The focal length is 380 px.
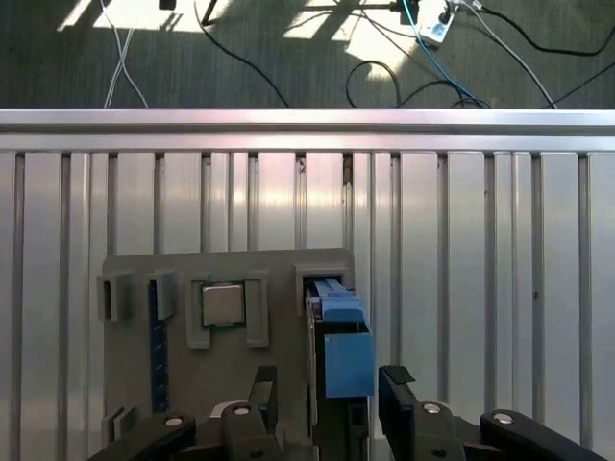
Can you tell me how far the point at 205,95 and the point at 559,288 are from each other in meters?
1.11

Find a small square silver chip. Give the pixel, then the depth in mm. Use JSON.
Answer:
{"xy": [222, 303], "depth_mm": 301}

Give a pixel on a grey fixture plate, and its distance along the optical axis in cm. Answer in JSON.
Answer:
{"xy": [135, 376], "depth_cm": 30.9}

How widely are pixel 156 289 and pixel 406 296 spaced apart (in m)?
0.20

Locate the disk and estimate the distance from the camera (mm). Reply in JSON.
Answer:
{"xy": [345, 351], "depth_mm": 160}

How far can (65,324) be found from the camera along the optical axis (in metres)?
0.32

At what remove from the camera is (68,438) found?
1.039ft

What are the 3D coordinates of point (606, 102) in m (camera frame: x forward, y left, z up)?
(1.179, -0.943, 0.415)

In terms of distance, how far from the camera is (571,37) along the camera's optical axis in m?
1.18

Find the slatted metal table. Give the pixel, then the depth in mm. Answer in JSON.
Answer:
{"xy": [480, 289], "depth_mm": 320}

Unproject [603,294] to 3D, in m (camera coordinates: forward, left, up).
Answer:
(0.319, -0.253, -0.050)

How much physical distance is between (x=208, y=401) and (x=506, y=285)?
26.6 centimetres

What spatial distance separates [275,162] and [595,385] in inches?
12.94

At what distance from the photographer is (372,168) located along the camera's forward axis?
0.32m

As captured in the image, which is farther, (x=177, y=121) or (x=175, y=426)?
(x=177, y=121)

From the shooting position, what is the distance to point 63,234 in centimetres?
32.4

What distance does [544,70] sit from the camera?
1.18 meters

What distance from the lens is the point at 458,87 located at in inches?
46.24

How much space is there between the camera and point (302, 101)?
3.843 ft

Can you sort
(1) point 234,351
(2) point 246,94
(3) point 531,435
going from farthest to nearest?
(2) point 246,94 > (1) point 234,351 > (3) point 531,435

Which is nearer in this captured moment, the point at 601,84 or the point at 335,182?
the point at 335,182
